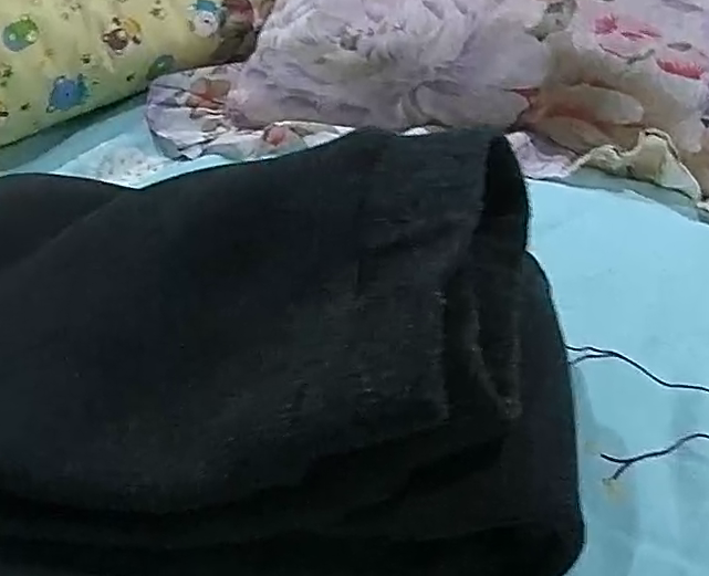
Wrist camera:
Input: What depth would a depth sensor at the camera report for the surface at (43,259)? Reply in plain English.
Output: Looks like 190 mm.
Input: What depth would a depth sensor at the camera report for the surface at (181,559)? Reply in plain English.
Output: Looks like 156 mm.
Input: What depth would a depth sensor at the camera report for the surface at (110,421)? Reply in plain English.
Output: Looks like 149 mm.
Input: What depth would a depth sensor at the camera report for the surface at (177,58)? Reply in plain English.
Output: Looks like 489 mm.
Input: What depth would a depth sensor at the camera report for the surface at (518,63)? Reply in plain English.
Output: Looks like 374 mm.
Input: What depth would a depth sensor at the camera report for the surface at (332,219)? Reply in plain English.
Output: Looks like 168 mm.
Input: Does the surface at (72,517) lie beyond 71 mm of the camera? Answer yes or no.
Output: yes
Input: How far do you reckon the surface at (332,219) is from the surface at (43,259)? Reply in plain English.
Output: Looks like 90 mm.
